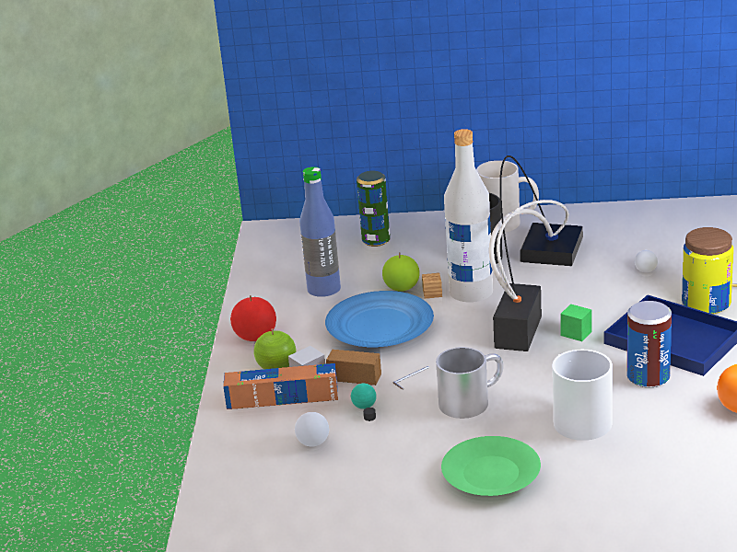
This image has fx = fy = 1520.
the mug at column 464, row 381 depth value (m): 2.27
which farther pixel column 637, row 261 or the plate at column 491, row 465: pixel column 637, row 261
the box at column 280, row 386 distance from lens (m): 2.36
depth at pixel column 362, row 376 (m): 2.40
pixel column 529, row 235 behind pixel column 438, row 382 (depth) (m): 0.44
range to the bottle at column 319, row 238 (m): 2.60
